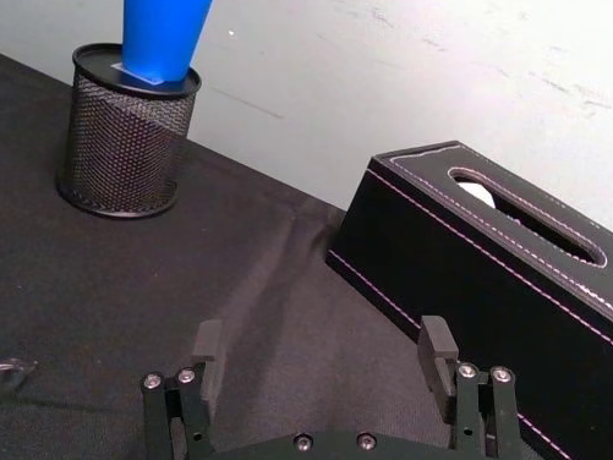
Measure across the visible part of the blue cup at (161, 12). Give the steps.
True size: about 5.0 cm
Edges: (124, 0), (202, 25)
Size in pixels = sqrt((202 - 124)^2 + (25 - 0)^2) = 82 px
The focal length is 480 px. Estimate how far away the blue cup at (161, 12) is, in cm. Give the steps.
Distance = focal length * true size / size in pixels = 480 * 5.0 / 82 = 29.3 cm
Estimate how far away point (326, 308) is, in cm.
32.1
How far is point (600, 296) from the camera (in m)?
0.26
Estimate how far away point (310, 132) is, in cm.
70.2
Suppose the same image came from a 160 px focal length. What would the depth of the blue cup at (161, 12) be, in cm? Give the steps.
Distance = focal length * true size / size in pixels = 160 * 5.0 / 82 = 9.8 cm
